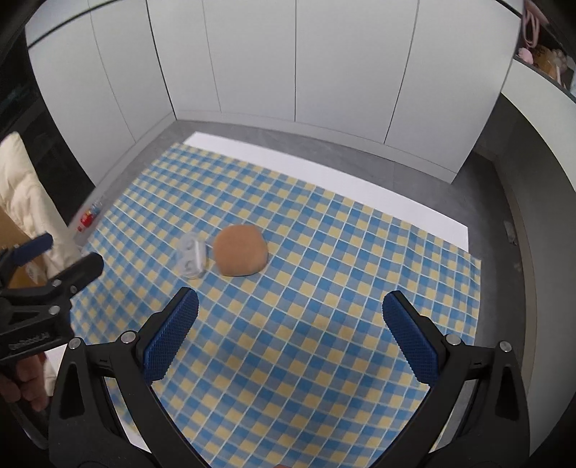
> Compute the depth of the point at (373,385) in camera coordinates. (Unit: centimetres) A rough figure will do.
17 centimetres
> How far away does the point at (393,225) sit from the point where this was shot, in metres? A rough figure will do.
0.28 metres
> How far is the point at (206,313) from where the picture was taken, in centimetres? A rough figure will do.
22 centimetres
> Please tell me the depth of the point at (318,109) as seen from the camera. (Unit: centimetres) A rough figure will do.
97 centimetres
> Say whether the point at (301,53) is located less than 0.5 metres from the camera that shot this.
No
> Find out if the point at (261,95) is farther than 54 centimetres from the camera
Yes
